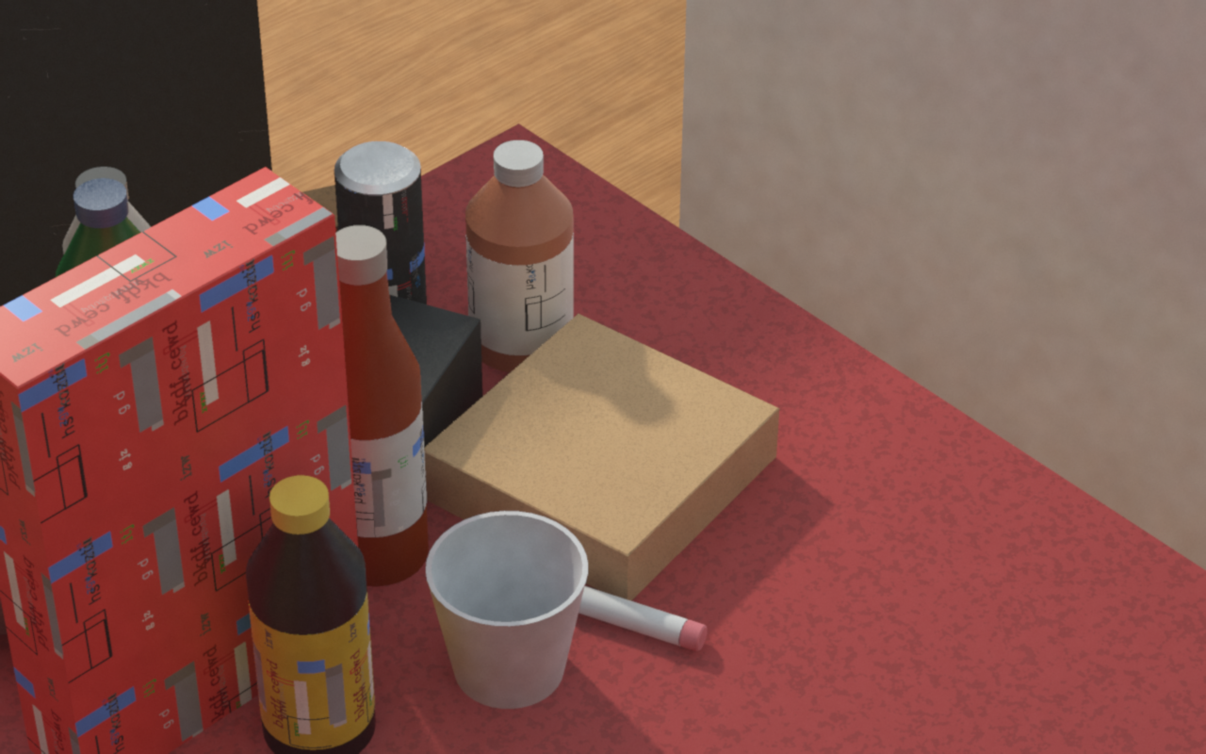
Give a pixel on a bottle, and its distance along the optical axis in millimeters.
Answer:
(518, 257), 1717 millimeters

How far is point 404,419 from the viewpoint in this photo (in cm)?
156.3

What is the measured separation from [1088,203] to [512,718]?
55.6 centimetres

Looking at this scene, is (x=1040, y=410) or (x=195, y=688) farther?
(x=1040, y=410)

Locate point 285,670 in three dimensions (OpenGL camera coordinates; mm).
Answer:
(-167, -155, -1483)

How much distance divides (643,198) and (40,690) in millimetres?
1556

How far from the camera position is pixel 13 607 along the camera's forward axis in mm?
1454

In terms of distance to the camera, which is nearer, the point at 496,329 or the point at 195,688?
the point at 195,688

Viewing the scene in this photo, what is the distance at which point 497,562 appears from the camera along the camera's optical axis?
1.582 metres

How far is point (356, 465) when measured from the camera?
1.573 metres

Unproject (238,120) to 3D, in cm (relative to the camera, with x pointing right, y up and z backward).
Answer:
(-29.2, 20.6, -225.3)

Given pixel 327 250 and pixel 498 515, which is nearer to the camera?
pixel 327 250

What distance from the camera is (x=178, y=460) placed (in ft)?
4.665

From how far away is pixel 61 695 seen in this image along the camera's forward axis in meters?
1.462

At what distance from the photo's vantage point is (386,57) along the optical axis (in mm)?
3150

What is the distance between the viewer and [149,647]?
1479 millimetres

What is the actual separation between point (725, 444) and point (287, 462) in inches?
11.85

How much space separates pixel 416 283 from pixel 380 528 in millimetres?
216
